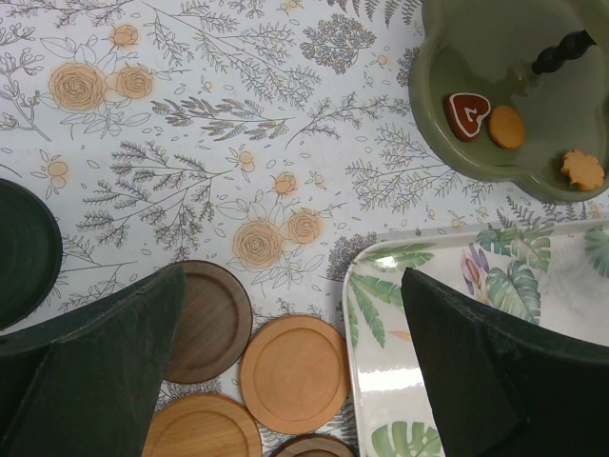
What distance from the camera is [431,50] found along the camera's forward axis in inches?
13.61

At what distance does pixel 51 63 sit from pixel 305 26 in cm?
20.9

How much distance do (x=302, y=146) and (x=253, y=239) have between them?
90 millimetres

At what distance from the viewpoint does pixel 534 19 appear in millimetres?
394

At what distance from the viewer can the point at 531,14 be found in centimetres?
39.4

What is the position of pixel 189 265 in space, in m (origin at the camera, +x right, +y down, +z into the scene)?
(-0.080, 0.025, 0.279)

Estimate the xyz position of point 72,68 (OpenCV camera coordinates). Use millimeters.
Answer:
(-171, -125, 282)

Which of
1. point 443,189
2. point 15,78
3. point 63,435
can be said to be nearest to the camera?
point 63,435

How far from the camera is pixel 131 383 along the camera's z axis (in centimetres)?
10.4

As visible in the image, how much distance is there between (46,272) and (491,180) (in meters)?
0.38

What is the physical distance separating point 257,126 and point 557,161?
30.6cm

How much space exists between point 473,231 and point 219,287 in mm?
238

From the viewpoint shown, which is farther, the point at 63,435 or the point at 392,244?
the point at 392,244

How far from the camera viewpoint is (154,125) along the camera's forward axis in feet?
0.96

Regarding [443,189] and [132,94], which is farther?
[443,189]

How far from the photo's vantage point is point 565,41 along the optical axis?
0.34 meters

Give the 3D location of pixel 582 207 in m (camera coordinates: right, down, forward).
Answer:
(0.298, -0.026, 0.385)

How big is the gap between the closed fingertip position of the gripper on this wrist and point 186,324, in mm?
156

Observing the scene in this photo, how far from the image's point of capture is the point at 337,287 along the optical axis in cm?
31.1

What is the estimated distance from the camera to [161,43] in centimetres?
30.0

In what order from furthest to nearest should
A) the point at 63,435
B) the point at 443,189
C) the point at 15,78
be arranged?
the point at 443,189 → the point at 15,78 → the point at 63,435

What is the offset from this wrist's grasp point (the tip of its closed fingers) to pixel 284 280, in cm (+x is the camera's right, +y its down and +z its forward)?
(-0.9, 2.1, 15.1)

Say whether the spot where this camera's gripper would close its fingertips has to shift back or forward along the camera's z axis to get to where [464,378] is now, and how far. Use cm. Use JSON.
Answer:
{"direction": "back", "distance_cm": 5.4}

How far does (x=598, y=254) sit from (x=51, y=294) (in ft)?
1.61

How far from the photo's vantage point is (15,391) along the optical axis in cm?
6.1

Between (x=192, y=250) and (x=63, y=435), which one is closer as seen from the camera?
(x=63, y=435)

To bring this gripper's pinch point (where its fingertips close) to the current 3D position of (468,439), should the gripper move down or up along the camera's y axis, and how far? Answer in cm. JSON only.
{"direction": "down", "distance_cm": 3.4}
